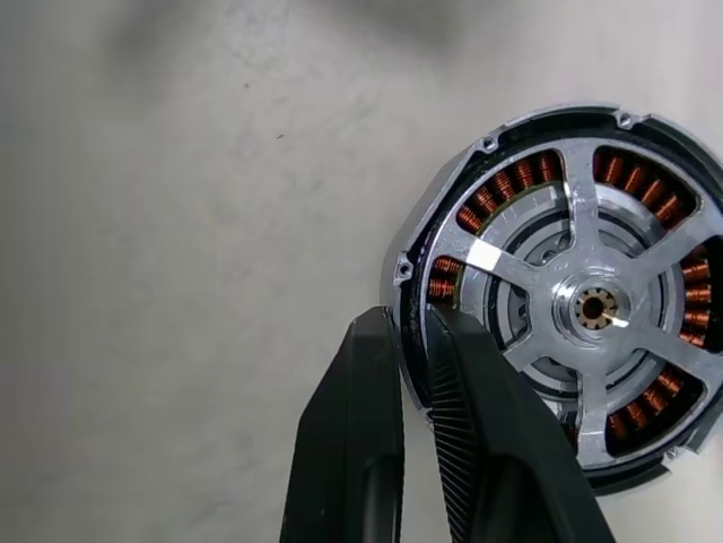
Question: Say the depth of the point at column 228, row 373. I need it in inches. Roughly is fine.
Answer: Close to 5 in.

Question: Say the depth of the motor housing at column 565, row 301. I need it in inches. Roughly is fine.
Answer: Close to 4 in.

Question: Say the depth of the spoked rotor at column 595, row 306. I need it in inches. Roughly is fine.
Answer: Close to 4 in.

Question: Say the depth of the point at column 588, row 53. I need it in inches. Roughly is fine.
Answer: Close to 6 in.

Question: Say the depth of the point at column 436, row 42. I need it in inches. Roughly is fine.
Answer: Close to 5 in.

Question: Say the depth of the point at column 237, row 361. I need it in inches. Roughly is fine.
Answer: Close to 5 in.

